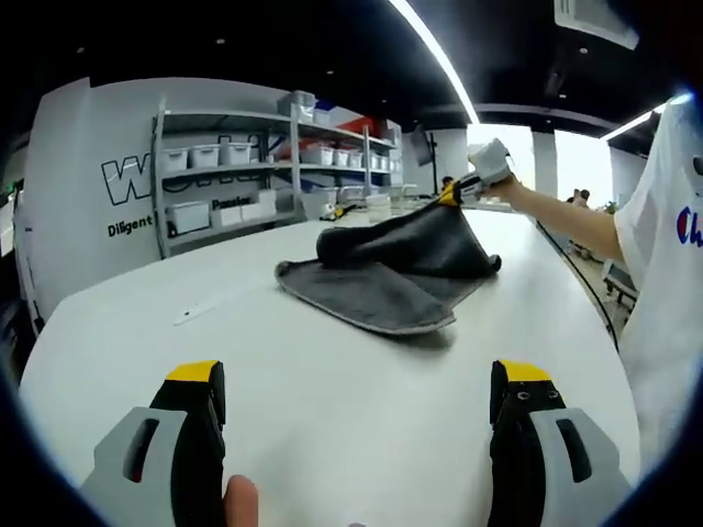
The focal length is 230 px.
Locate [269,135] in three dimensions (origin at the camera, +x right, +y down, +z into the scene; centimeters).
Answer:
(-115.3, -171.3, 262.2)

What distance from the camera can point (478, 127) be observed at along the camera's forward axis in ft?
15.690

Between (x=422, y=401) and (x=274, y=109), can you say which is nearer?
(x=422, y=401)

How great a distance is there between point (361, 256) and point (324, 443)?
1.150 ft

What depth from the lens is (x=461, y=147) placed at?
5.273m

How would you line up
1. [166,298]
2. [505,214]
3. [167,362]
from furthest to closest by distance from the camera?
1. [505,214]
2. [166,298]
3. [167,362]

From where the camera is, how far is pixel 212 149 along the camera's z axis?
1.672m

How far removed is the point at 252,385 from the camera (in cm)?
18.1

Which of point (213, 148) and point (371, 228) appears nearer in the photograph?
point (371, 228)

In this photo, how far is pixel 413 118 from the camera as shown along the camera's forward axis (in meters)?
4.864

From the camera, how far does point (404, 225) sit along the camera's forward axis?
18.33 inches

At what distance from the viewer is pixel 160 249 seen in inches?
68.95

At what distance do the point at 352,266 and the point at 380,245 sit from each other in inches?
2.66

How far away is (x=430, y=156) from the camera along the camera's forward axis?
193.7cm

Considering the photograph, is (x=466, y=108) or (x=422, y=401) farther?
(x=466, y=108)

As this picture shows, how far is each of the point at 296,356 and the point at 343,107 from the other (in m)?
4.775

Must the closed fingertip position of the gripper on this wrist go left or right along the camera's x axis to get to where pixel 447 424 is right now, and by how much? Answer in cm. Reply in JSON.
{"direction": "right", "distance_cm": 7.2}

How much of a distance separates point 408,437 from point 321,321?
0.192 meters

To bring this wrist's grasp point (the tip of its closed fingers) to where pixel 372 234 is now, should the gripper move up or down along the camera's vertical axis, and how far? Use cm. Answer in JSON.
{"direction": "up", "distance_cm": 10.9}

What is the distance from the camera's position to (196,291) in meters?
0.391

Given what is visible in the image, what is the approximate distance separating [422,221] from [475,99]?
5260mm

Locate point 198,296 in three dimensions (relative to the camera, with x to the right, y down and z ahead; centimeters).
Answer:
(-29.8, 6.2, 36.5)

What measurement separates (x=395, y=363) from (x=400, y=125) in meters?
6.325

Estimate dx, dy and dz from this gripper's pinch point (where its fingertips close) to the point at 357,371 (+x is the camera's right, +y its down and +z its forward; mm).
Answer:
(4, 51, 80)

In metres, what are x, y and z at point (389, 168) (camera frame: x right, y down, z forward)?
(0.653, -1.878, 4.294)

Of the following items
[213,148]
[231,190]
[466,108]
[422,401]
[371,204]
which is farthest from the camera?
[466,108]

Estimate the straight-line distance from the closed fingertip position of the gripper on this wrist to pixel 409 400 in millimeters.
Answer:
88
